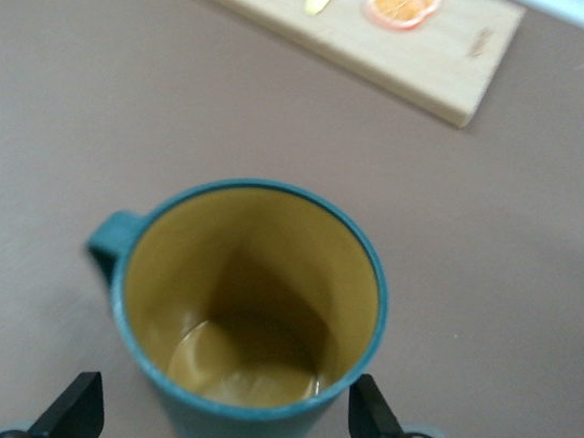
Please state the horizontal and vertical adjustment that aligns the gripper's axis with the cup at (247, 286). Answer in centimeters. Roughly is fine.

right 1 cm and up 4 cm

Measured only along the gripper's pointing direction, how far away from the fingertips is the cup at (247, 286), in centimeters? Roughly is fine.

3 cm

